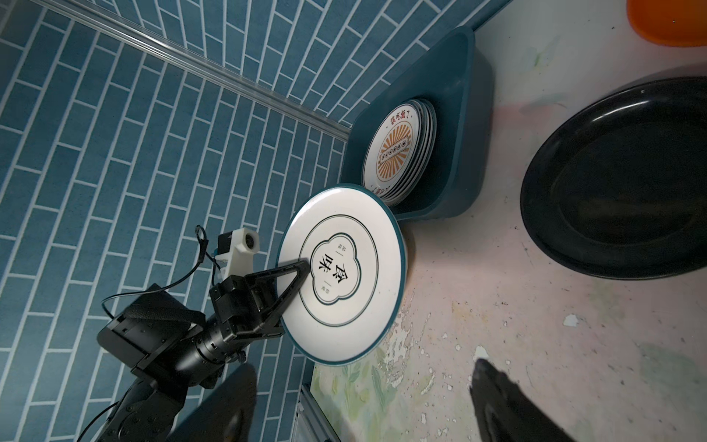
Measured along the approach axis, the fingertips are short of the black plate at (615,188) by 0.14 meters.
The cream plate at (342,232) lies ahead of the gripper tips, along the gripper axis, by 0.18 meters.
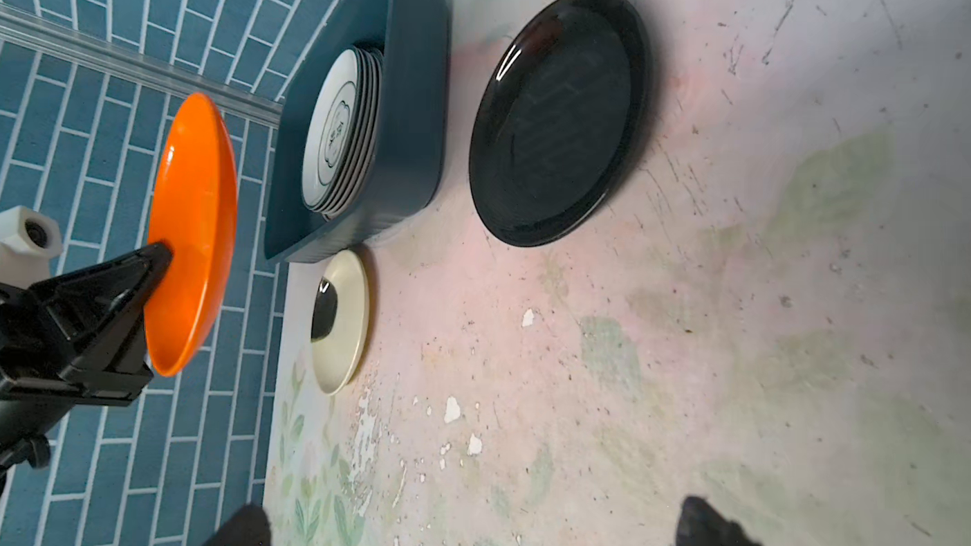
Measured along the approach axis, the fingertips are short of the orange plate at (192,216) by 0.21 meters.
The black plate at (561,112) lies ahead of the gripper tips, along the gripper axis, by 0.25 meters.
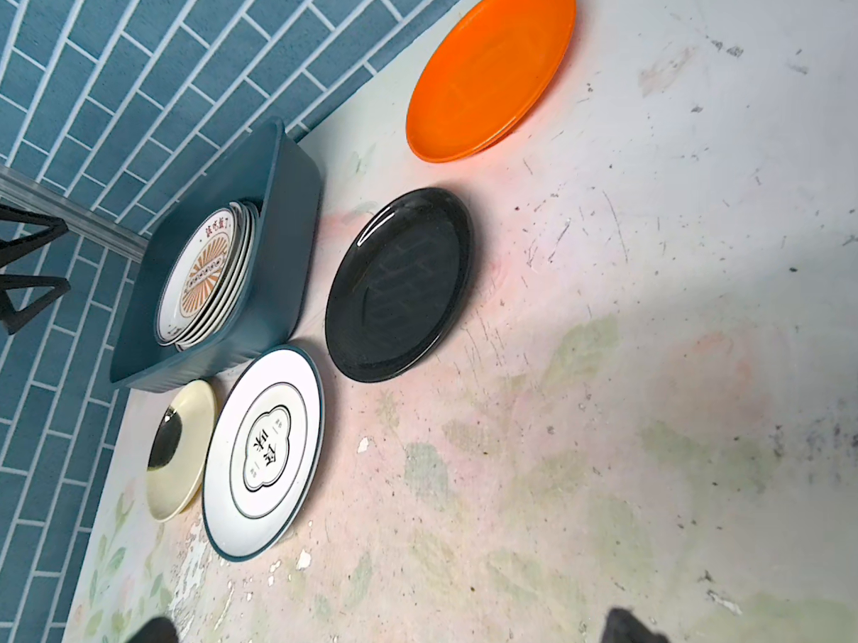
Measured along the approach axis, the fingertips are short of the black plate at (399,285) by 0.30 meters.
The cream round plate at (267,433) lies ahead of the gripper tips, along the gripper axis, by 0.31 meters.
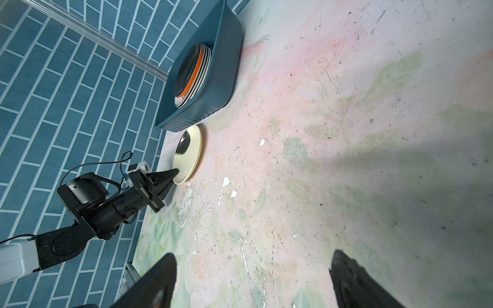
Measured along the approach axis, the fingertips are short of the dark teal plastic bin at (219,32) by 0.36 meters.
